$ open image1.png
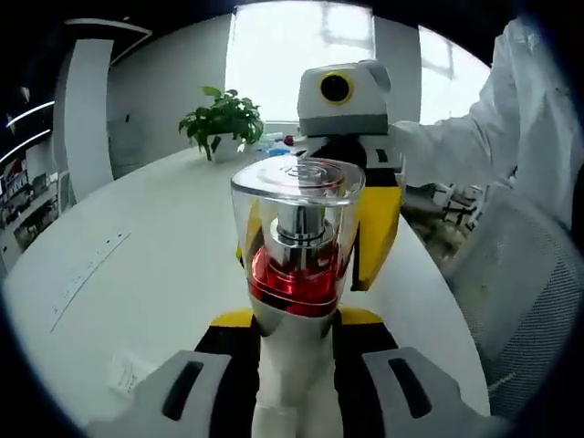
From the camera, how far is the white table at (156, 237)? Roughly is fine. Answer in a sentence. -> The picture puts the white table at (156, 237) at a depth of 287 millimetres.
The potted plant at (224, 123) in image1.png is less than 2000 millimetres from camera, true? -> Yes.
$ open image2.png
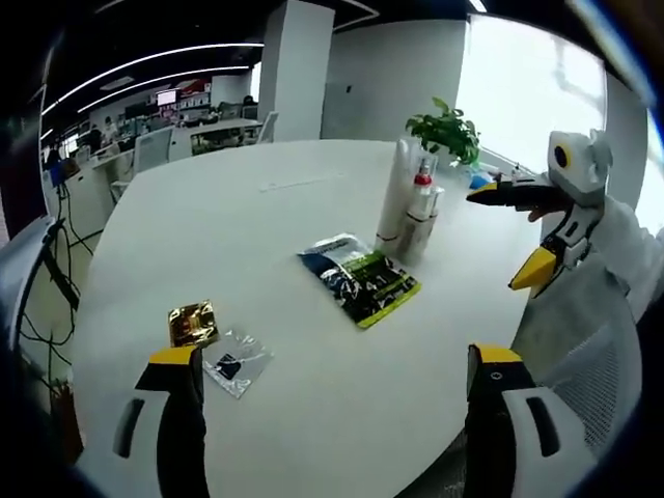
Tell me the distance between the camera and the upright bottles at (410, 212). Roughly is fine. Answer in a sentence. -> The depth of the upright bottles at (410, 212) is 293 millimetres.
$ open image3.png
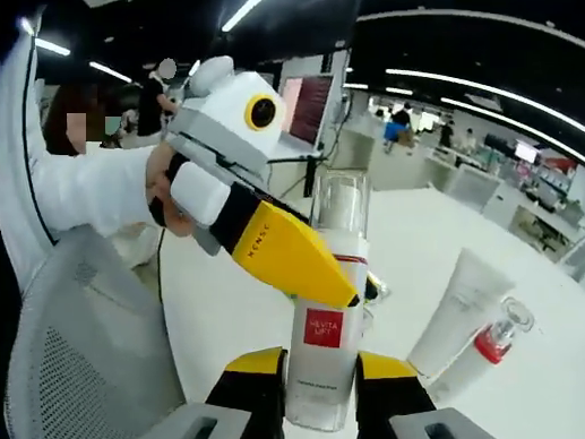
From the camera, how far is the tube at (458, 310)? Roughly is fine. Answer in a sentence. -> Along the camera's viewing axis, the tube at (458, 310) is 167 millimetres out.
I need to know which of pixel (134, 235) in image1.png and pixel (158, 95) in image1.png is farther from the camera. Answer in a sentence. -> Checking pixel (134, 235) in image1.png against pixel (158, 95) in image1.png, the farther from the camera turns out to be pixel (158, 95) in image1.png.
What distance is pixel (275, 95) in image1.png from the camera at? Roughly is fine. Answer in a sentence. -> The depth of pixel (275, 95) in image1.png is 1956 millimetres.
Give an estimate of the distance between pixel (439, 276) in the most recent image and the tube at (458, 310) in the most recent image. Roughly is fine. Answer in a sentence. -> The actual distance between pixel (439, 276) in the most recent image and the tube at (458, 310) in the most recent image is close to 306 millimetres.
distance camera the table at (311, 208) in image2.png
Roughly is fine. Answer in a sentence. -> Seen from the camera, the table at (311, 208) in image2.png lies at a depth of 454 millimetres.
